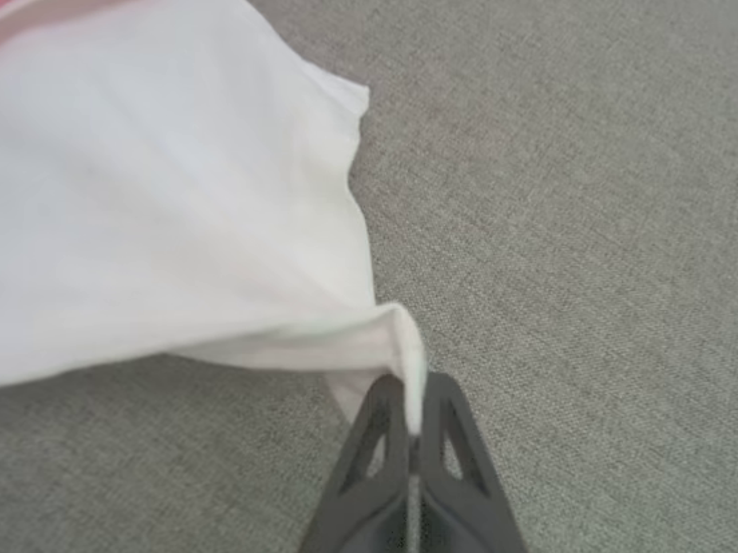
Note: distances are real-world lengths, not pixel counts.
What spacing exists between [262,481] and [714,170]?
17.5 centimetres

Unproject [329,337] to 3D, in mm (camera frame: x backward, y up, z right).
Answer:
(-117, -11, -7)

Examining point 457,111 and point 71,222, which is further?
point 457,111

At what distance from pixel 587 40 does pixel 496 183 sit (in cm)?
8.9

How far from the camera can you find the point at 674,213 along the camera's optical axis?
0.647 ft

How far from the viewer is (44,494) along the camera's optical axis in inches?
4.81

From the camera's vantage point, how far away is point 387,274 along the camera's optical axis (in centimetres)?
16.0

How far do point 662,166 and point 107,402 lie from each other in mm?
173

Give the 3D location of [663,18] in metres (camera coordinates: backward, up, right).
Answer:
(-0.264, 0.105, 0.120)

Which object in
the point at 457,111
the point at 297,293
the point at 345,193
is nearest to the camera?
the point at 297,293

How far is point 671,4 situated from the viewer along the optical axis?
27.6 centimetres

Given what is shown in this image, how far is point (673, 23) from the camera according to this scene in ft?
0.865

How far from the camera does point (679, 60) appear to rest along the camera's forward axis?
0.247 meters

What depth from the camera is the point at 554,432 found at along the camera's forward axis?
14.8cm

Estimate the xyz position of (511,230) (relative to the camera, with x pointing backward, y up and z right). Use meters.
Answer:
(-0.177, 0.012, 0.038)

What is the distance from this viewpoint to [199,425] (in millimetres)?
133

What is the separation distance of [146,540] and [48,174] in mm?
70

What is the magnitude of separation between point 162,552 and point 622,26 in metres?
0.235

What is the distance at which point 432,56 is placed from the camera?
20.7 centimetres

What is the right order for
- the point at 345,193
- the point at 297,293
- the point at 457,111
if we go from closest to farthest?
the point at 297,293 → the point at 345,193 → the point at 457,111

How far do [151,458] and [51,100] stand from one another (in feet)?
0.242

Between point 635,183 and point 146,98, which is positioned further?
point 635,183

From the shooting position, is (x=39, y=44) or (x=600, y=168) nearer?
(x=39, y=44)
